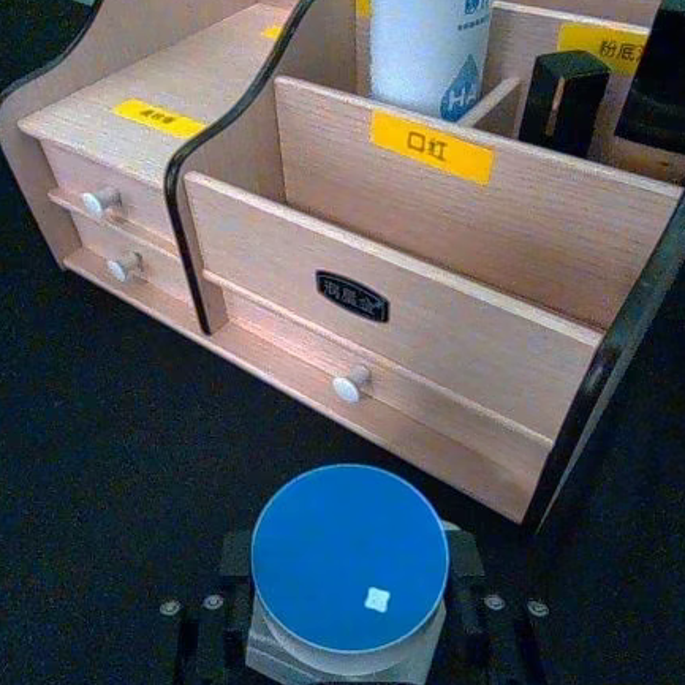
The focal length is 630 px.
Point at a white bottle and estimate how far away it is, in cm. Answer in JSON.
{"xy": [431, 40], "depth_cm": 21.6}
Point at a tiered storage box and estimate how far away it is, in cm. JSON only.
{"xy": [451, 280], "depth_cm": 18.7}
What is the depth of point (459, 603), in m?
0.14
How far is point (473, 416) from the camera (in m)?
0.22
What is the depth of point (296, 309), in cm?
24.4
